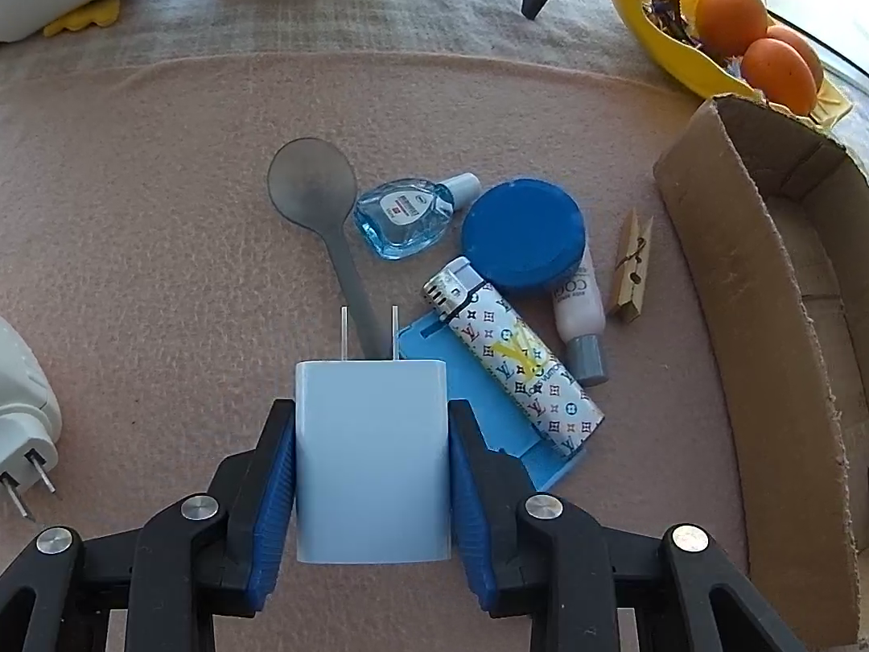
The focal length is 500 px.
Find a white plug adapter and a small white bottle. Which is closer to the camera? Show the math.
White plug adapter: at (370, 420), depth ~ 10.6 cm
Small white bottle: at (580, 311), depth ~ 17.4 cm
Depths: 10.6 < 17.4
Answer: white plug adapter
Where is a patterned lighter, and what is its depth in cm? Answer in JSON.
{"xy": [468, 304], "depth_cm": 17.2}
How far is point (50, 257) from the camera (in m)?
0.174
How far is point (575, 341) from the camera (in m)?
0.173
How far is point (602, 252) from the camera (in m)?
0.208
